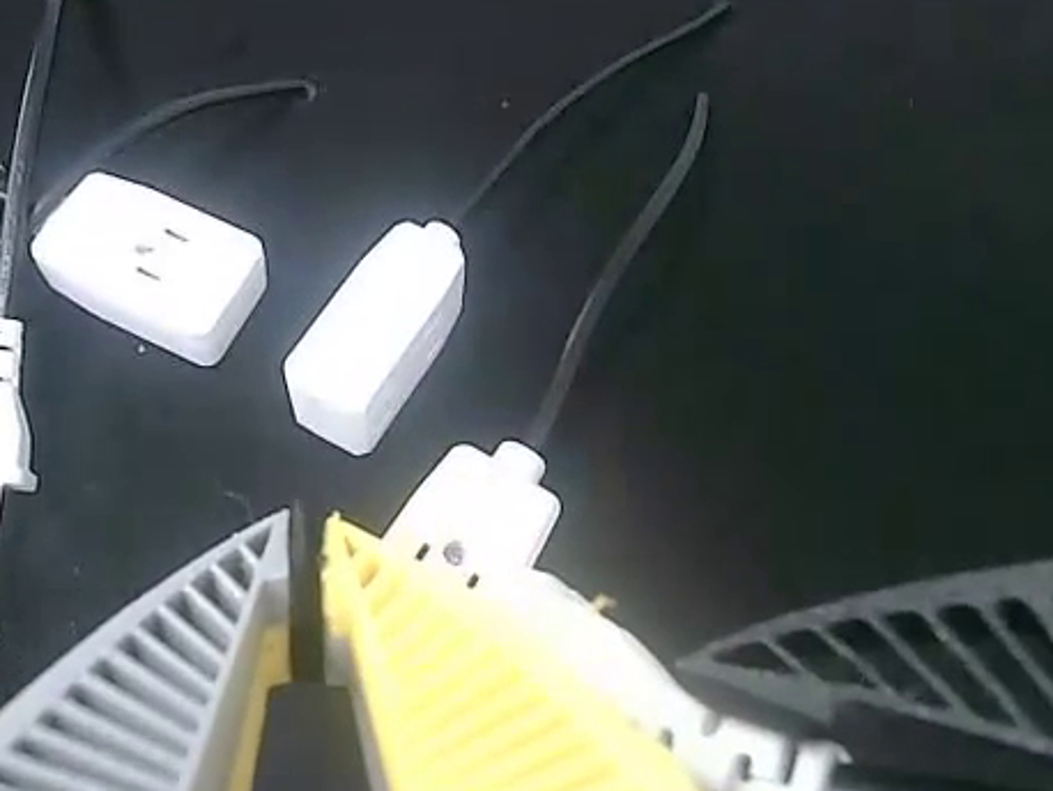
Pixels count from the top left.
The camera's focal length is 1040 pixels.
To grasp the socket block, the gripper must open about 0.03 m.
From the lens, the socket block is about 0.24 m away.
